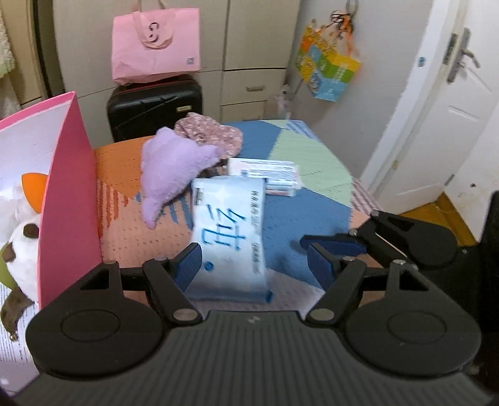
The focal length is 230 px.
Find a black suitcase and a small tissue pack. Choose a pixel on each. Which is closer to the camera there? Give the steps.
Black suitcase: at (153, 105), depth ~ 69.5 cm
Small tissue pack: at (265, 172), depth ~ 26.4 cm
Comparison: 26.4 < 69.5
Answer: small tissue pack
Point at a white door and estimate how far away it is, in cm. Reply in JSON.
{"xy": [437, 103], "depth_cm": 55.8}
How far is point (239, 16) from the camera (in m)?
0.766
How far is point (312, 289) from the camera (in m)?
0.200
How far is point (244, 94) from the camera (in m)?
1.087
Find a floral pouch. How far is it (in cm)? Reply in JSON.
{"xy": [209, 131], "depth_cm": 28.9}
